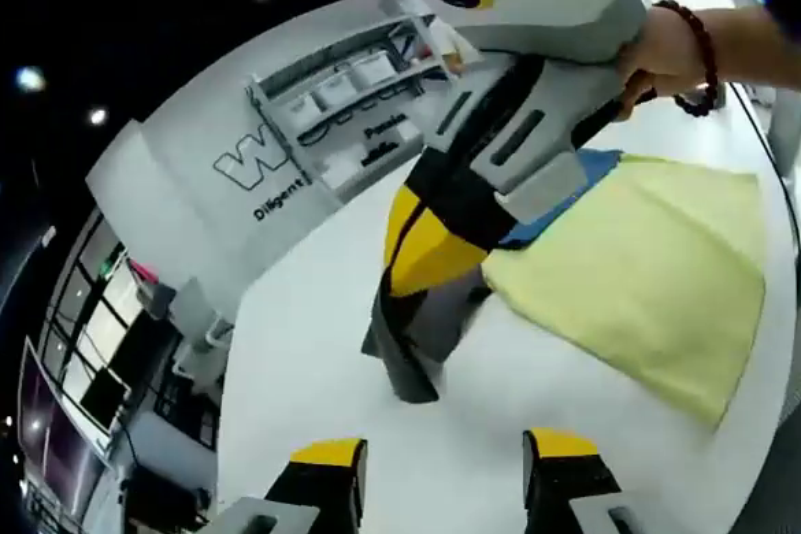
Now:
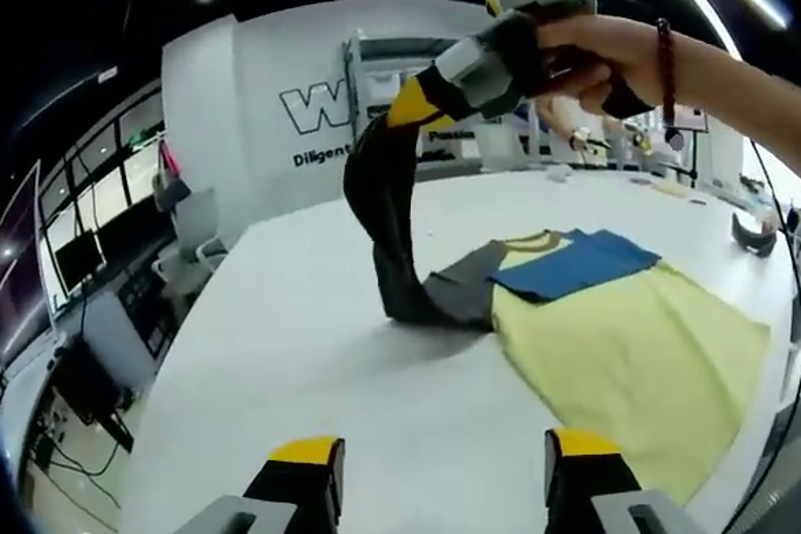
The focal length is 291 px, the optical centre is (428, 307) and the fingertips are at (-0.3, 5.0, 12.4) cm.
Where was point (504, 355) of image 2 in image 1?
[511, 310]
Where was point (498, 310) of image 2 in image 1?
[488, 271]
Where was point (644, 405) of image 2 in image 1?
[659, 302]
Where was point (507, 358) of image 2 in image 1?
[514, 311]
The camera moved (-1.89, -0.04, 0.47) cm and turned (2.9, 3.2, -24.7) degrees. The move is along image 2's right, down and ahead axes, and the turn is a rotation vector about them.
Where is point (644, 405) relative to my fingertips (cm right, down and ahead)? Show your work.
In image 1: (659, 302)
Lens distortion: too large to triangulate
Estimated depth ≈ 18.1 cm
Right of the camera ≈ 17.8 cm
Down from the camera ≈ 8.2 cm
From the fingertips = (right, down, depth) − fingertips = (17.8, 8.2, 18.1) − (-0.3, 5.0, 12.4) = (18.1, 3.2, 5.7) cm
Is that point where the fingertips would close? no
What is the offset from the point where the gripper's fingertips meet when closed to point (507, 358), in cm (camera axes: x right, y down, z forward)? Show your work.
In image 1: (514, 311)
Lens distortion: small
Without the rotation = (514, 311) rotated by (-2.9, -3.2, 24.7) degrees = (485, 357)
Parallax in x = 485 − 507 = -22 px
Pixels from centre = 485 − 428 = 57 px
Depth = (focal length × move right − pixels from centre × move ahead) / parallax = (291 × (-1.89) − 57 × 0.47) / (-22) = (-549.99 − 26.79) / (-22) = -576.78 / (-22) = 26.2 cm
Right of the camera ≈ 7.3 cm
Down from the camera ≈ 4.8 cm
From the fingertips = (right, down, depth) − fingertips = (7.3, 4.8, 26.2) − (-0.3, 5.0, 12.4) = (7.6, -0.2, 13.8) cm
Is that point where the fingertips would close? no
